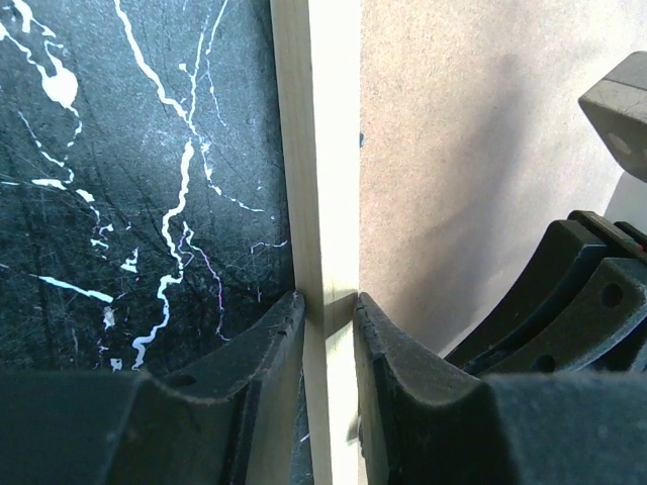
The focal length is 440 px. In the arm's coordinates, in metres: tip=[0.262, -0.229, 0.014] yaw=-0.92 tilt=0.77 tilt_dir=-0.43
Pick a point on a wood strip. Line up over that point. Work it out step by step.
Wood strip: at (316, 24)
Where the gripper would land: (324, 299)
Offset right in the picture ≈ -0.005 m
Offset up in the picture ≈ 0.084 m
Picture right, in the arm's axes = (cos(yaw), sin(yaw)) = (cos(-0.92), sin(-0.92)) = (0.606, -0.796)
Picture up, in the arm's axes = (-sin(yaw), cos(yaw)) = (0.796, 0.606)
Move = offset right × picture right + offset up × picture up = -0.005 × (0.606, -0.796) + 0.084 × (0.796, 0.606) = (0.064, 0.055) m
Target = tip + move = (0.262, -0.229) + (0.064, 0.055) = (0.326, -0.174) m
Distance to move = √(0.064² + 0.055²) = 0.084 m
Already lined up (within 0.02 m)? 0.084 ≥ 0.02, so no
